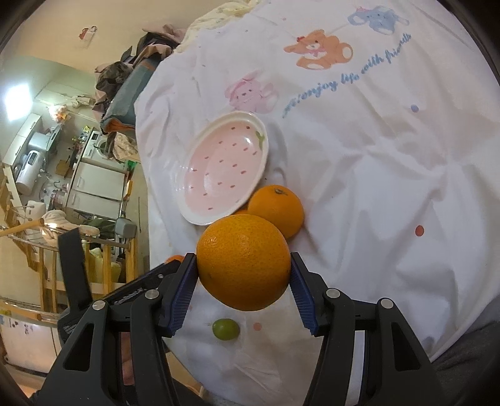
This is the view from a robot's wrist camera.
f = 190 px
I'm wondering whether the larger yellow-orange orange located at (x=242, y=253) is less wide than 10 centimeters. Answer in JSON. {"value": true}
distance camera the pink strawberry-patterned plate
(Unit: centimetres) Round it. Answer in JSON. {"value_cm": 32}
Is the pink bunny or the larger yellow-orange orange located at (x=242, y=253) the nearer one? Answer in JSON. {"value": "larger yellow-orange orange"}
